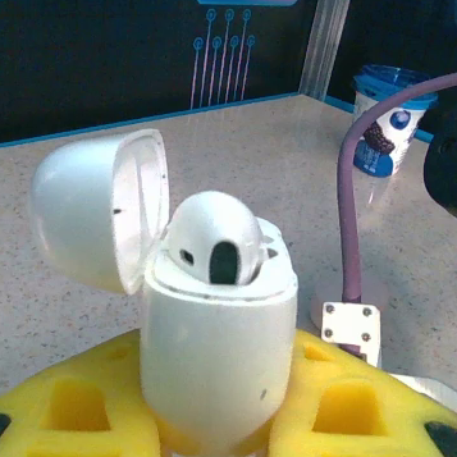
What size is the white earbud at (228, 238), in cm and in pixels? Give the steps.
Physical size ~ 1.2 cm
Edges: (168, 238), (261, 238)
Apparent size = 261 - 168 = 93 px
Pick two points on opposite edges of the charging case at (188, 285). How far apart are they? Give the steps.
Physical size ~ 4.1 cm
Edges: (93, 138), (272, 414)
Apparent size = sqrt((272 - 93)**2 + (414 - 138)**2) = 329 px
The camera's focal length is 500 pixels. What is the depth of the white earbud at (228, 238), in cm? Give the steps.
Distance = focal length * physical size / apparent size = 500 * 1.2 / 93 = 6.5 cm
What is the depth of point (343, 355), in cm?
7.6
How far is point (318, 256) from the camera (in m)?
0.415
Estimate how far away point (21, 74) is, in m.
0.539
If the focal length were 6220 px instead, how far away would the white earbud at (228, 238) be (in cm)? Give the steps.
Distance = focal length * physical size / apparent size = 6220 * 1.2 / 93 = 80.3 cm
